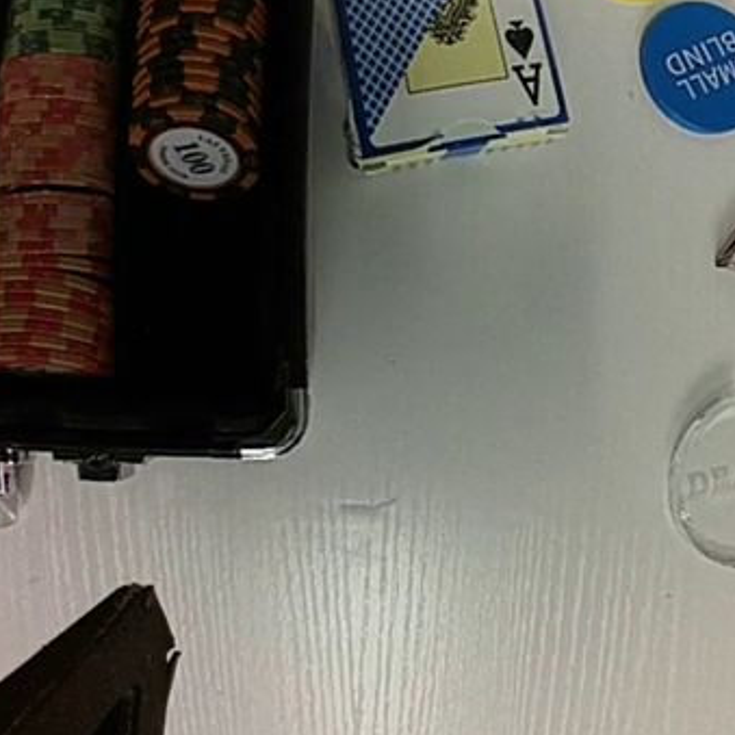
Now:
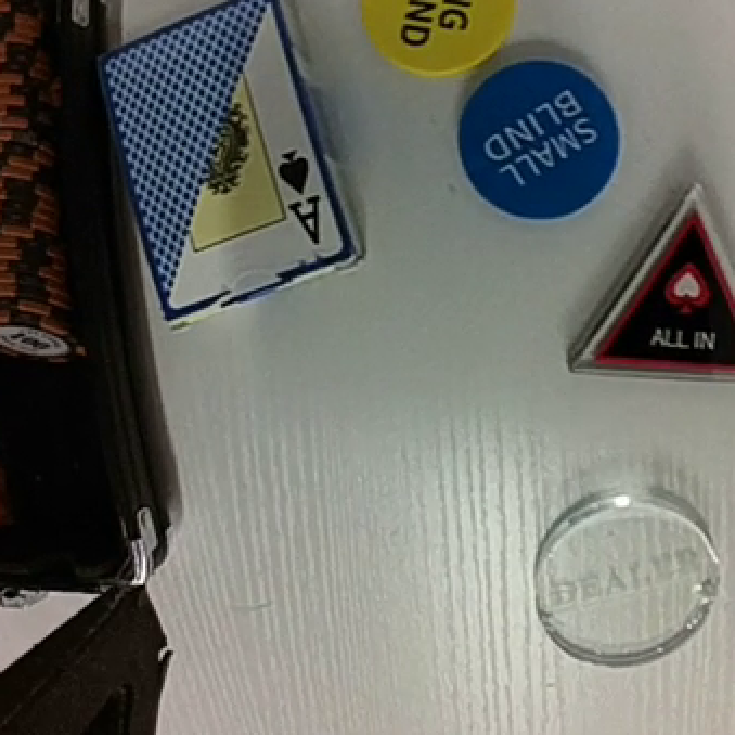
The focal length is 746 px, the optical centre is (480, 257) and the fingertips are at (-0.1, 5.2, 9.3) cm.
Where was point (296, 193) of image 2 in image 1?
[520, 57]
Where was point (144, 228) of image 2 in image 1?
[353, 64]
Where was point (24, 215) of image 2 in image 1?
[241, 15]
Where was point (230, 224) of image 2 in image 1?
[451, 73]
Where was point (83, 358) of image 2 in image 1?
[245, 192]
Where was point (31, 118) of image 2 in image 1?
out of view
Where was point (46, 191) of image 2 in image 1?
[261, 2]
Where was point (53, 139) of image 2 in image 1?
out of view
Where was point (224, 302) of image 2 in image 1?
[433, 146]
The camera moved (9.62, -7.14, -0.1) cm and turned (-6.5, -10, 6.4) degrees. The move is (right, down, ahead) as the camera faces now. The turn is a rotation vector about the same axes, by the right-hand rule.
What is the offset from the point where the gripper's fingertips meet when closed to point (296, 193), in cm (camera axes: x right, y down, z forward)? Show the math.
Match in image 1: (520, 57)
Lens distortion: small
Without the rotation = (520, 57) rotated by (6.5, 10, -6.4) degrees = (628, -54)
Disparity in x = 628 - 296 = 332 px
Pixels from centre = 628 - 480 = 148 px
Depth = (focal length · move right - pixels from centre · move ahead) / disparity = (746 · 9.62 - 148 · (-0.1)) / 332 = (7176.52 - (-14.8)) / 332 = 7191.32 / 332 = 21.7 cm
Right of the camera ≈ -5.5 cm
Down from the camera ≈ -1.9 cm
Offset = (right, down, depth) - fingertips = (-5.5, -1.9, 21.7) - (-0.1, 5.2, 9.3) = (-5.4, -7.1, 12.4) cm
Is that point where the fingertips would close? no
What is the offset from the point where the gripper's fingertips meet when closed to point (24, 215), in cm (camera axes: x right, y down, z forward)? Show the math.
Match in image 1: (241, 15)
Lens distortion: too large to triangulate
Depth ≈ 19.6 cm
Right of the camera ≈ -13.7 cm
Down from the camera ≈ -1.2 cm
Offset = (right, down, depth) - fingertips = (-13.7, -1.2, 19.6) - (-0.1, 5.2, 9.3) = (-13.6, -6.4, 10.3) cm
Is that point where the fingertips would close? no
